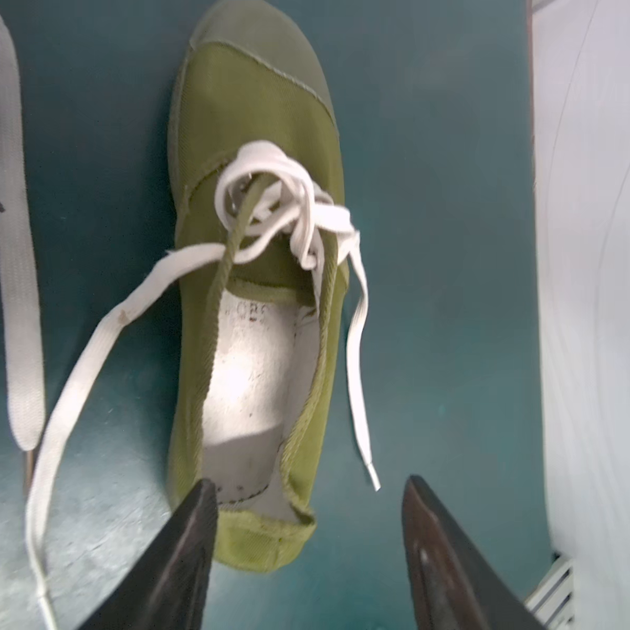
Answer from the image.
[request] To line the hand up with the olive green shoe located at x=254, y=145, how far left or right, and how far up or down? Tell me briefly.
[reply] 2.0cm to the left and 7.8cm up, then it's aligned.
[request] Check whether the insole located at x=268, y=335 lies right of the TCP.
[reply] No
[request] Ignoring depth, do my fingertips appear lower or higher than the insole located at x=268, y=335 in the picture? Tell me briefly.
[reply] The fingertips are lower in the picture.
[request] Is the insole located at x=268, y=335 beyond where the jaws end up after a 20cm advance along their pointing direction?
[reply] No
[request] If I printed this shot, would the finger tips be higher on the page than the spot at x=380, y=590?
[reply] Yes.
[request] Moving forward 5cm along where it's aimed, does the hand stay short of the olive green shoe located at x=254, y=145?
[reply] Yes
